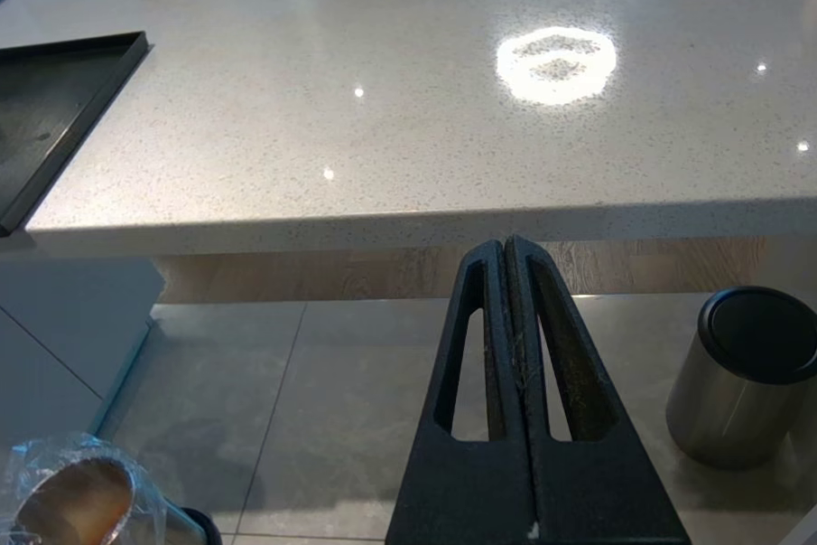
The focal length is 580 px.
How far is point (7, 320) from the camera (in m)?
1.013
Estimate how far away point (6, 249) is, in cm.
51.0
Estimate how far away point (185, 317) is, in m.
1.492
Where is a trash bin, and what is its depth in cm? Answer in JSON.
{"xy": [758, 349], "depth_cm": 93.7}
